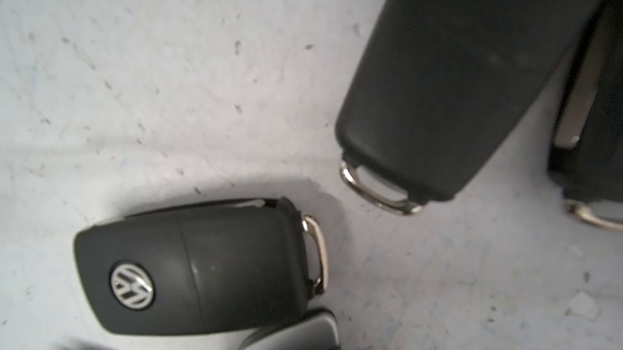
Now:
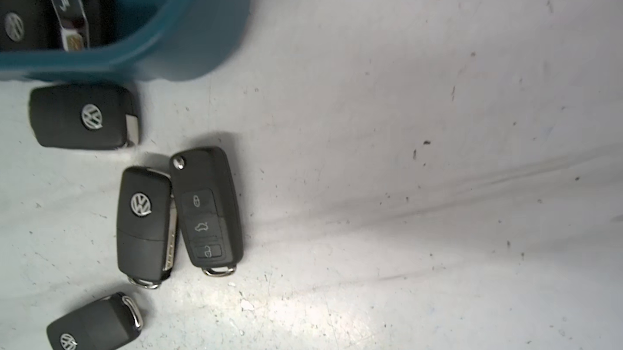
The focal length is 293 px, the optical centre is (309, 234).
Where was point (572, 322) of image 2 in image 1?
out of view
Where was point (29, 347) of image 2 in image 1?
[11, 261]
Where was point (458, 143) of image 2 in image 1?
out of view
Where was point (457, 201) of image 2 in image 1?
out of view
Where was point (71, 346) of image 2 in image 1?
[140, 297]
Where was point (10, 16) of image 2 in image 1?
out of view
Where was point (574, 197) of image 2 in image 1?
out of view
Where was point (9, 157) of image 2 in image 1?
out of view
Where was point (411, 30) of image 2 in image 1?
out of view
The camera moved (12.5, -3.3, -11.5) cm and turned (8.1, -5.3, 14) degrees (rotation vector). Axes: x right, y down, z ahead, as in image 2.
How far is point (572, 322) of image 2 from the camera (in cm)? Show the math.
Same point in image 1: out of view, so can't triangulate
Estimated depth ≈ 15.7 cm
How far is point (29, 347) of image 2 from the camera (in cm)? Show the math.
Same point in image 1: (11, 261)
Lens distortion: small, but non-square pixels can throw off triangulation
Estimated depth ≈ 22.0 cm
